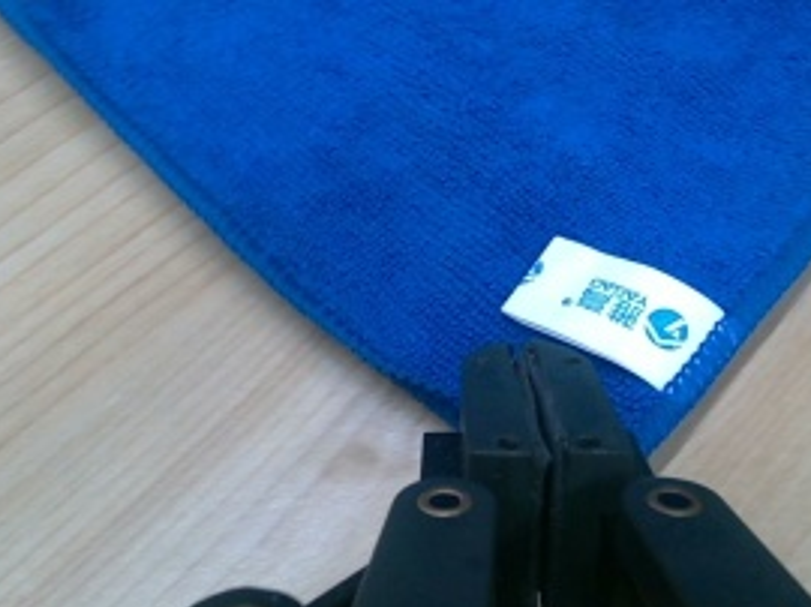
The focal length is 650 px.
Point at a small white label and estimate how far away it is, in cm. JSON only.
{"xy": [602, 301], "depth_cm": 11.6}
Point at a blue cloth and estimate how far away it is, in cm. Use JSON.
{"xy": [388, 139], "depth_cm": 14.1}
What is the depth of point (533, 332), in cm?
11.4
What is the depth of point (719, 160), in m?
0.14
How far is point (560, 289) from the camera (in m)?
0.12
